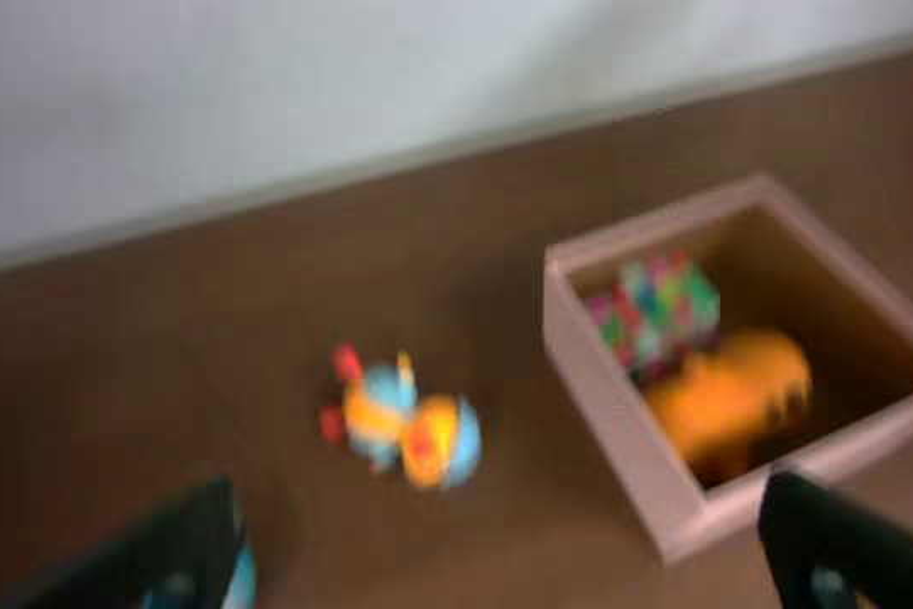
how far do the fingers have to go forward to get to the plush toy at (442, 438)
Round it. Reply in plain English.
Along where the gripper points, the separation between its tips and the plush toy at (442, 438) is 21 cm.
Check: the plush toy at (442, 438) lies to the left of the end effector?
Yep
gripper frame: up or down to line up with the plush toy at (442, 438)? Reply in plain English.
In the gripper's frame, pointing straight at the plush toy at (442, 438) requires the gripper to move down.
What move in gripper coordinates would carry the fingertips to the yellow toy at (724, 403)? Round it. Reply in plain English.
In gripper coordinates, the offset from the fingertips to the yellow toy at (724, 403) is 14 cm right, 14 cm down and 21 cm forward.
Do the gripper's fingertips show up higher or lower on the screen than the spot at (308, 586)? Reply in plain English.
The gripper's fingertips are higher in the photo.
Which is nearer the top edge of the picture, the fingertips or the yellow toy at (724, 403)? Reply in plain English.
The yellow toy at (724, 403) is closer to the top edge than the fingertips.
